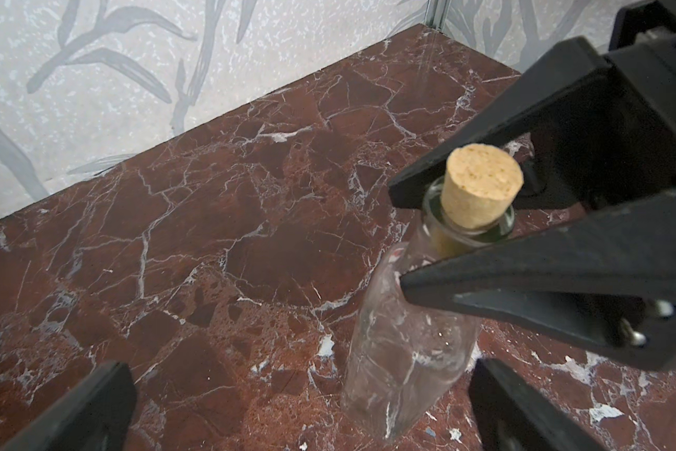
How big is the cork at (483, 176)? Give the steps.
Physical span ≈ 2.7 cm
Edge pixels: (475, 229), (489, 145)
Apparent span = sqrt((489 - 475)^2 + (229 - 145)^2) = 85 px
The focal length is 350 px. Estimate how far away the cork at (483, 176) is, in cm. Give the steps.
Depth = focal length * physical span / apparent span = 350 * 2.7 / 85 = 11.1 cm
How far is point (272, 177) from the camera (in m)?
0.492
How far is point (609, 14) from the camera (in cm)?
56.4
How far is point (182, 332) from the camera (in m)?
0.358
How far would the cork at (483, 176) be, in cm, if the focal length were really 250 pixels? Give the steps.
Depth = focal length * physical span / apparent span = 250 * 2.7 / 85 = 7.9 cm
